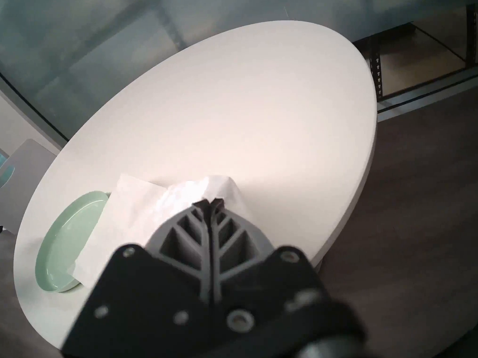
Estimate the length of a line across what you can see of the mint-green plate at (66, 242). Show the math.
True size ≈ 17.9 cm
Edge pixels: (50, 292), (83, 194)
Size in the image = √((83 - 50)² + (292 - 194)²) = 103 px
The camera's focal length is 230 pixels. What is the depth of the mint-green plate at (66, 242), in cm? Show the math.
Distance = focal length × true size / size in the image = 230 × 17.9 / 103 = 40.0 cm
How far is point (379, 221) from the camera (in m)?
0.839
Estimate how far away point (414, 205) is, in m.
0.795
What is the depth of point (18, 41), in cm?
96.8
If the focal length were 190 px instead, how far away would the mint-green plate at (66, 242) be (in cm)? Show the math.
Distance = focal length × true size / size in the image = 190 × 17.9 / 103 = 33.0 cm
